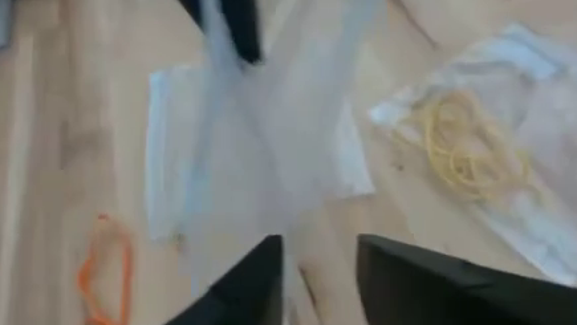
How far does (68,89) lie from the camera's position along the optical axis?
1.243 ft

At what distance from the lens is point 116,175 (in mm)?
316

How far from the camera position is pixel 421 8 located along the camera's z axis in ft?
1.225

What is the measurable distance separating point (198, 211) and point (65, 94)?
186 millimetres

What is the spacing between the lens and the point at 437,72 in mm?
329

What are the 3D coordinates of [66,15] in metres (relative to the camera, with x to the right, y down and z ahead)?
(-0.231, -0.153, 0.446)

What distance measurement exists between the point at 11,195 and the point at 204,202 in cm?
15.6

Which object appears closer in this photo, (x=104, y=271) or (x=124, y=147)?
(x=104, y=271)

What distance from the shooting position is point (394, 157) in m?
0.291

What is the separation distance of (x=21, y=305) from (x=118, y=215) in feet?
0.267

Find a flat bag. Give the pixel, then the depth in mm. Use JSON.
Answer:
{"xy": [555, 169], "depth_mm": 270}

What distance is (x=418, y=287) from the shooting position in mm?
79

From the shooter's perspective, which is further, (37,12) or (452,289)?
(37,12)

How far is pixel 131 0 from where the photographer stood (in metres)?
0.443

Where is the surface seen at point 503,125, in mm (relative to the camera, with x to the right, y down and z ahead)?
(145, -25, 293)

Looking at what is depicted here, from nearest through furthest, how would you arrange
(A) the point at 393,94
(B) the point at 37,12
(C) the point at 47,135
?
1. (A) the point at 393,94
2. (C) the point at 47,135
3. (B) the point at 37,12

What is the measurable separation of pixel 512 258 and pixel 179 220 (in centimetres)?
20.5

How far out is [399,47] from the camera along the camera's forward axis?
35.0 centimetres
